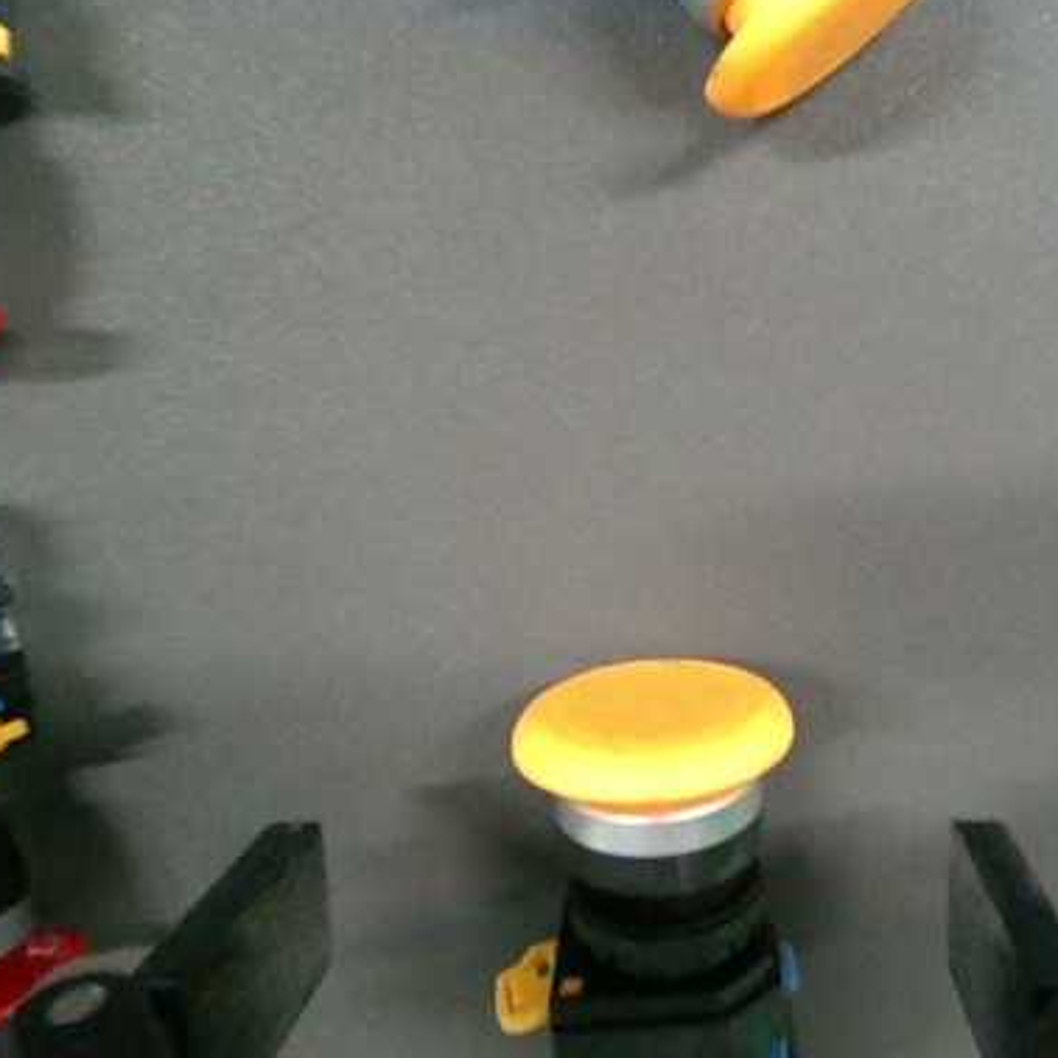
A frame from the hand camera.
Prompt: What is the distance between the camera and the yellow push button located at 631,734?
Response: 0.149 m

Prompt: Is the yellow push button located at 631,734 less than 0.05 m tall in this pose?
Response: yes

